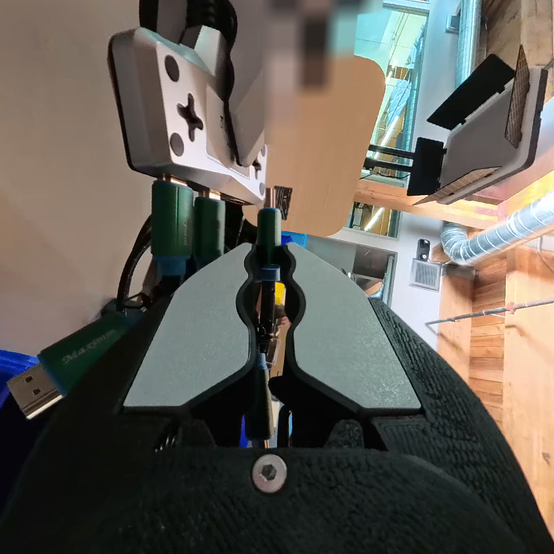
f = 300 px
depth at the spot at pixel [15, 419] - 12.7 inches.
the spot at pixel [349, 257] camera range - 172.6 inches.
the hub @ [162, 110] range from camera - 3.5 inches.
